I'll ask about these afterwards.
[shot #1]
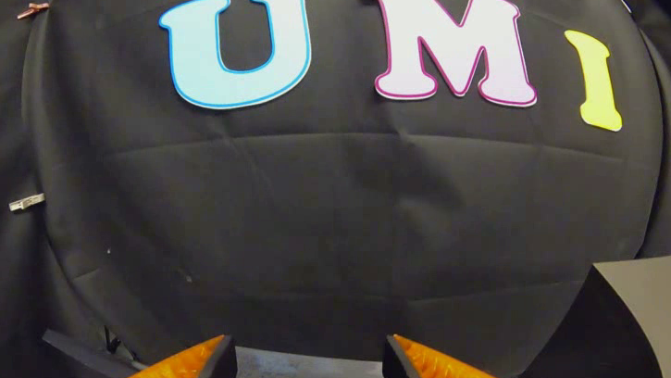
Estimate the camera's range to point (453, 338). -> Looking through the camera, point (453, 338) is about 63.8 centimeters away.
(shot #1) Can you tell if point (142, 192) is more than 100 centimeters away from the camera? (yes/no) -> no
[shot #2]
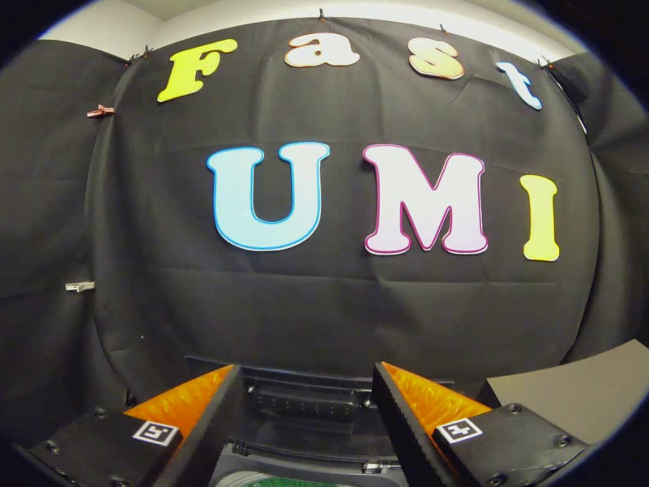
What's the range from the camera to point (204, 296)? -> From the viewpoint of this photo, point (204, 296) is 64.5 centimeters away.
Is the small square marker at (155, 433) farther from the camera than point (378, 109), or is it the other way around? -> From the camera's viewpoint, the farther of the small square marker at (155, 433) and point (378, 109) is point (378, 109).
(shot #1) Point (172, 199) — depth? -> The estimated depth of point (172, 199) from the camera is 56.3 centimeters.
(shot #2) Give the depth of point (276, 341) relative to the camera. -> Seen from the camera, point (276, 341) lies at a depth of 63.8 centimeters.
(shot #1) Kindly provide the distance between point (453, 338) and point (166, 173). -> Between point (453, 338) and point (166, 173), the distance is 80.6 centimeters.
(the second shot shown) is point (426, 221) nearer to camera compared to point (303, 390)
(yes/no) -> no
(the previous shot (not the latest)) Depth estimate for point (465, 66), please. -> Along the camera's viewing axis, point (465, 66) is 50.6 centimeters out.
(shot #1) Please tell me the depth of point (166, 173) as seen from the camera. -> The distance between the lens and point (166, 173) is 55.1 centimeters.
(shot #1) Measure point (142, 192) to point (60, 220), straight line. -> The distance of point (142, 192) from point (60, 220) is about 31.7 centimeters.
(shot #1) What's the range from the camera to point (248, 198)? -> Point (248, 198) is at a depth of 56.5 centimeters.
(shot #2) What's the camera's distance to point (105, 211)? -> Measured from the camera, point (105, 211) is 64.8 centimeters away.
